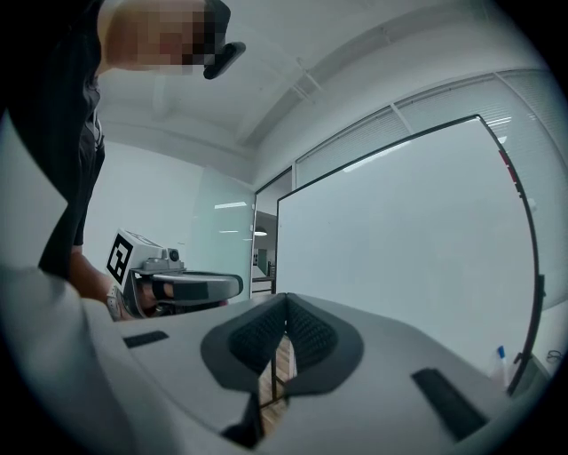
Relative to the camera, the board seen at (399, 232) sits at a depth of 38.4 cm.
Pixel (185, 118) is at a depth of 168.1 cm.
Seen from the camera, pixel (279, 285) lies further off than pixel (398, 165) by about 42.8 cm.
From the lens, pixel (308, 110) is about 148.2 cm away.
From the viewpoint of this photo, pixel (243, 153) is 242.0 cm away.
